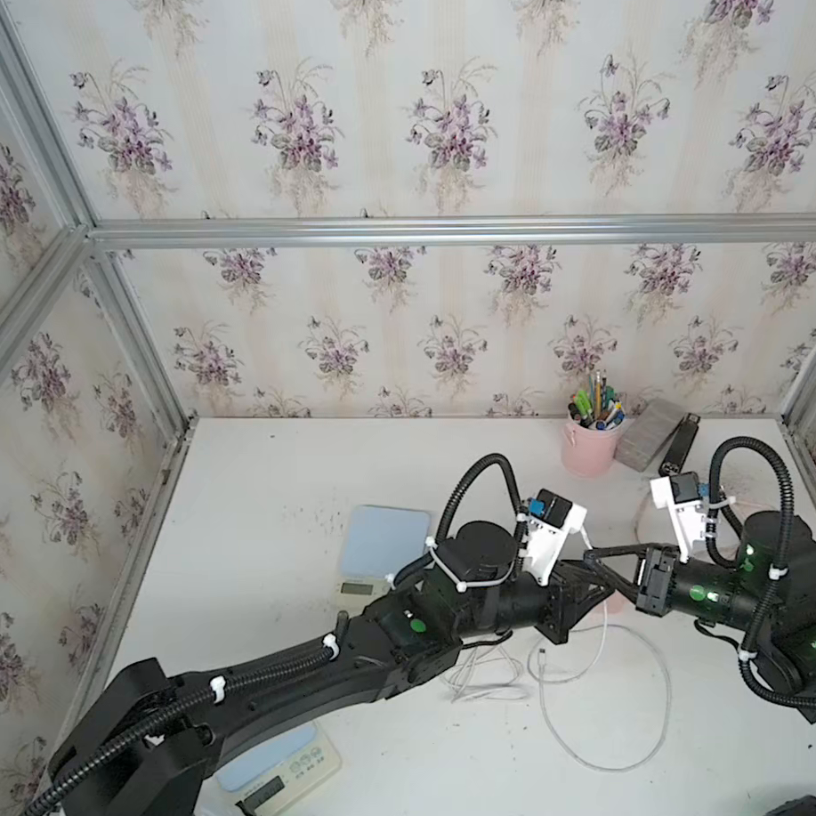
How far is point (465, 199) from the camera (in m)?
0.962
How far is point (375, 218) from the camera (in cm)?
97.3
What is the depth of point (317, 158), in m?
0.909
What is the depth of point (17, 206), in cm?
82.9
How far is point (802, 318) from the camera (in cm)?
110.3
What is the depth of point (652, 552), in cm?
65.7
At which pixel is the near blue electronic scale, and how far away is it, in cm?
(279, 774), 80.3 cm
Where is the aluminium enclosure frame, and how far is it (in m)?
(91, 239), 0.931 m
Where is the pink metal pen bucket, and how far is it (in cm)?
(588, 453), 111.0 cm
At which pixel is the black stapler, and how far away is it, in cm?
(684, 433), 118.8 cm
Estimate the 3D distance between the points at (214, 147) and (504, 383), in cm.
59.0
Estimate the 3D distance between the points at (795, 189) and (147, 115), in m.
0.901
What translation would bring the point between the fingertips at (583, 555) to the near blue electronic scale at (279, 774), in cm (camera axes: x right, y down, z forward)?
-35.9, 28.0, 8.8
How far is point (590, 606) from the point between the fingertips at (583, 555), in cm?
5.6
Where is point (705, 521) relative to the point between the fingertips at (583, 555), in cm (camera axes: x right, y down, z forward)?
11.4, -4.1, -5.4
